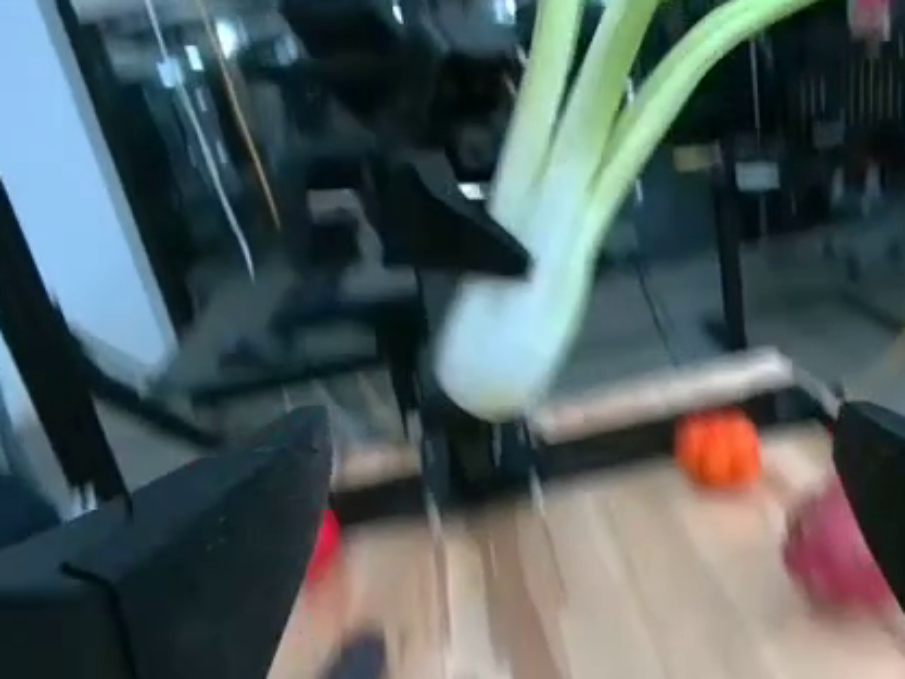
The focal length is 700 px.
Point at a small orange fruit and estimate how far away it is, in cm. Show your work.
Location: (715, 437)
Edge pixels: (676, 447), (758, 447)
Apparent size = 758 - 676 = 82 px
Actual size: about 7.8 cm
Distance from the camera = focal length * actual size / apparent size = 700 * 7.8 / 82 = 66.6 cm
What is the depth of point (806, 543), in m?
0.503
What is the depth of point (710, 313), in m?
3.279
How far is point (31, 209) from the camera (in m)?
2.871
